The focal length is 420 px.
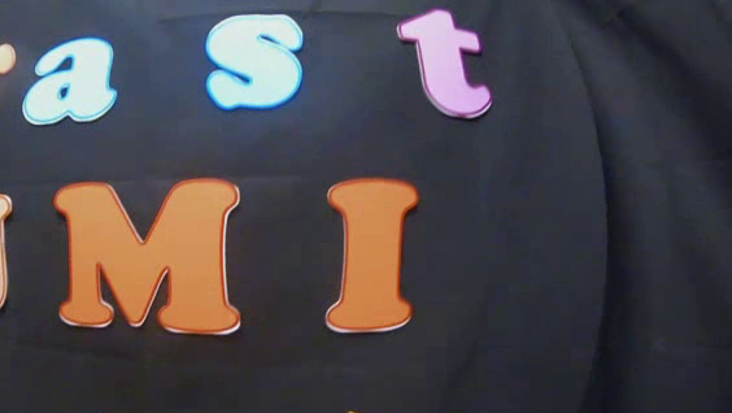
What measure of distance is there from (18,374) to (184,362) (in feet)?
1.410

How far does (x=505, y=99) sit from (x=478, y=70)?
0.082m

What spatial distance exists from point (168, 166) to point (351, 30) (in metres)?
0.455

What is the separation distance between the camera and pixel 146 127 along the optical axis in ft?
2.230

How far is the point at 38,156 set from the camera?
2.126 feet

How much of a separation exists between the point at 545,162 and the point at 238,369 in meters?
0.742

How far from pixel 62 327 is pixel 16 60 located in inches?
27.64

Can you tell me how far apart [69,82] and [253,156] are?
432mm

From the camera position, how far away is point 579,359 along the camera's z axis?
0.780 meters

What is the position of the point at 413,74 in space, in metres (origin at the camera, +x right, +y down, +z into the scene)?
(0.103, -0.282, 0.774)

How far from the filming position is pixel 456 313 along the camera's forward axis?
2.477 ft

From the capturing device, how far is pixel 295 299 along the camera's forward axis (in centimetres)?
70.4

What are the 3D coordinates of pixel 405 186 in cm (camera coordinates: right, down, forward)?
(7.1, -4.1, 74.8)

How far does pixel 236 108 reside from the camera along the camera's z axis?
70.6 centimetres

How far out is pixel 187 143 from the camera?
687mm

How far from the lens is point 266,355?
0.691 meters

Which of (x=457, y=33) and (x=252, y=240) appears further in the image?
(x=457, y=33)

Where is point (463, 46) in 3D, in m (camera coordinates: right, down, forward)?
(0.223, -0.371, 0.808)

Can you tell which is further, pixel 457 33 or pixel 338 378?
pixel 457 33

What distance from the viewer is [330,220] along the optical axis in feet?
2.367

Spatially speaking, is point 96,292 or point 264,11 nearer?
point 96,292
